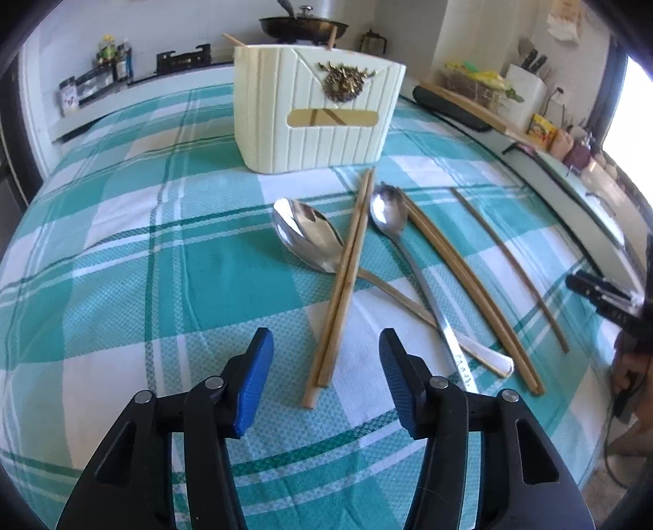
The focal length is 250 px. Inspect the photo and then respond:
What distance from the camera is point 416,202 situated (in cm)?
23.7

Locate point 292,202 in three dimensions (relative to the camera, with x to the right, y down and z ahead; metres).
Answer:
(-0.022, -0.046, 0.166)

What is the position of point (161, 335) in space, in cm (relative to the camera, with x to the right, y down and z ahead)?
(-9.4, 3.8, 12.0)

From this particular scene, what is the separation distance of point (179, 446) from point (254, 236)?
0.477 feet

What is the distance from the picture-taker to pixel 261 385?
0.305 ft

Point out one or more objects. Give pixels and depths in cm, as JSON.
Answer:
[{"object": "slim spoon", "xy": [392, 216], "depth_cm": 19.3}, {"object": "cream ribbed utensil holder", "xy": [314, 113], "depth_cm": 19.3}, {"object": "single chopstick", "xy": [518, 268], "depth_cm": 20.2}, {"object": "wide spoon", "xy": [305, 236], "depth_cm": 16.0}]

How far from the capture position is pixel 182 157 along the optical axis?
236 millimetres

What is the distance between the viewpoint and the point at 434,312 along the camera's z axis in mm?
153

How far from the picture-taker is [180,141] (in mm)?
264

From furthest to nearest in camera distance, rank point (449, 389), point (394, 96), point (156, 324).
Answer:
point (394, 96) > point (156, 324) > point (449, 389)

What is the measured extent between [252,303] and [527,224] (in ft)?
1.175

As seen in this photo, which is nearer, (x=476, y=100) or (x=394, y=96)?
(x=394, y=96)

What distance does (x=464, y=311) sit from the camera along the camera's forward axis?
0.521ft

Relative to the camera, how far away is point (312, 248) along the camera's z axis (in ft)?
0.526

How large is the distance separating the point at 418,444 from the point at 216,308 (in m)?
0.137

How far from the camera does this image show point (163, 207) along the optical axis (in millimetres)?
183

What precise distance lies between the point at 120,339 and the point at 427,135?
1.648ft
